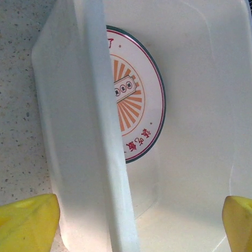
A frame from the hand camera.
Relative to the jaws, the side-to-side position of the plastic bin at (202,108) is 9 cm to the right.
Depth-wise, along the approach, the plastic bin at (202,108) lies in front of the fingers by 22 cm.
